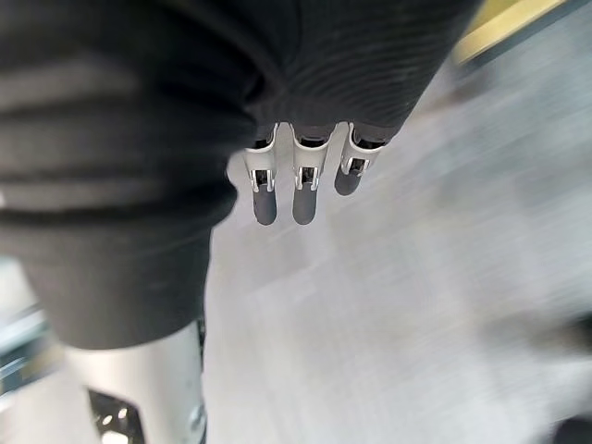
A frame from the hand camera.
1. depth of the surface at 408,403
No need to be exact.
59 cm
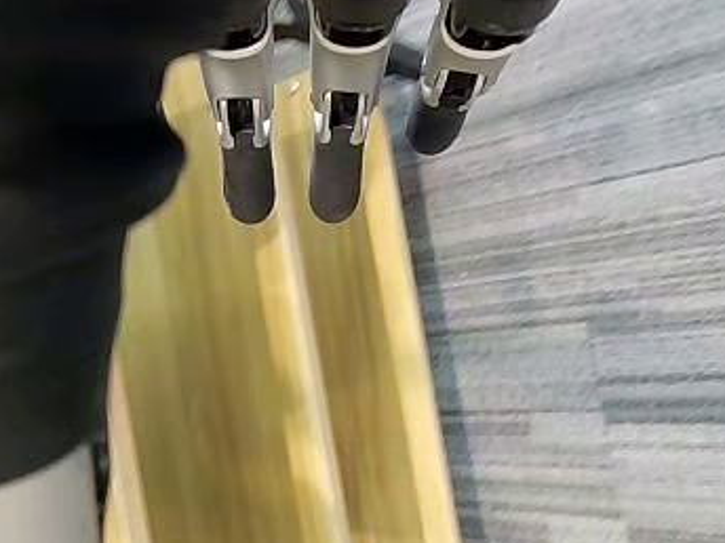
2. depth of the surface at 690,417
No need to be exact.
58 cm
